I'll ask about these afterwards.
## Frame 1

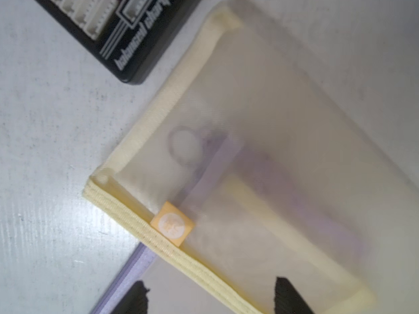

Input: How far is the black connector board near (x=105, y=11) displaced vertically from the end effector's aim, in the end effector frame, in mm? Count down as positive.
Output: -102
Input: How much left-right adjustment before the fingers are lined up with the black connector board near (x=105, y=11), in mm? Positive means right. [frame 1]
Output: -49
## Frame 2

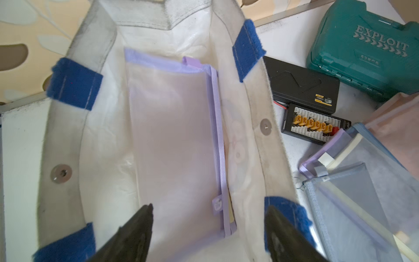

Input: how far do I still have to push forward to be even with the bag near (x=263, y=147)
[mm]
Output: 48
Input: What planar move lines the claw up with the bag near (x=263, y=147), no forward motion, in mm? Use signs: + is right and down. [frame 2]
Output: +49, -17
